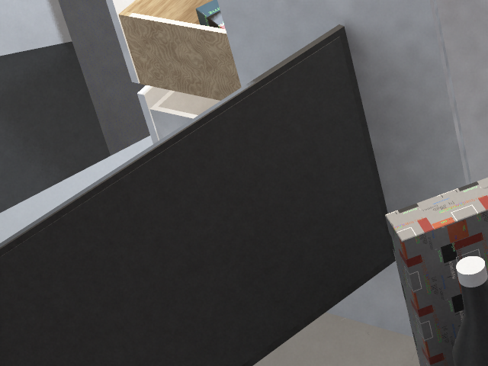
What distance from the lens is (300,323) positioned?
6.779 feet

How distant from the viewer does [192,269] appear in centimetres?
192.9

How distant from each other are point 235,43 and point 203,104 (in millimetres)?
295

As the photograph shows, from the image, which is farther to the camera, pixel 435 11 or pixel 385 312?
pixel 385 312

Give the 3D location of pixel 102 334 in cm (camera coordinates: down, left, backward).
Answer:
(16.0, 15.0, -187.8)

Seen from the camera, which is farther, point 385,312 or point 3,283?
point 385,312

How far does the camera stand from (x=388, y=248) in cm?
211.8

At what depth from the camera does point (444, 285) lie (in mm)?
1899

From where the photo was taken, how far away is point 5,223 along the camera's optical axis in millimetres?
2639

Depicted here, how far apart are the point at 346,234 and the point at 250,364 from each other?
0.615 feet

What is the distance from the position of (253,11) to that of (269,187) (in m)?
0.214

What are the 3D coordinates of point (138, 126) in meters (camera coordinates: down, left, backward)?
(-0.114, 0.214, -3.605)

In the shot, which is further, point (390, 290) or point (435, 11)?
point (390, 290)

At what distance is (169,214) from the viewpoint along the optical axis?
1.882m

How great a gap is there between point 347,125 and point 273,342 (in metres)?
0.266

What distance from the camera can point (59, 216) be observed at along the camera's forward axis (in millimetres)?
1790

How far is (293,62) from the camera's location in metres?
1.921

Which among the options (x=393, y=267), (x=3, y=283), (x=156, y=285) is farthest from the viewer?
(x=393, y=267)

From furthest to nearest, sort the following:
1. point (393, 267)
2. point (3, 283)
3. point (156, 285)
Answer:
point (393, 267), point (156, 285), point (3, 283)

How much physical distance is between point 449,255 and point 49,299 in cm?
42.3

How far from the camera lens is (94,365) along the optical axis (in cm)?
188.6

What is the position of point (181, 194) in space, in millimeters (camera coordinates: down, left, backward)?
(12, 66, -1883)

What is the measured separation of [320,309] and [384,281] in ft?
0.453
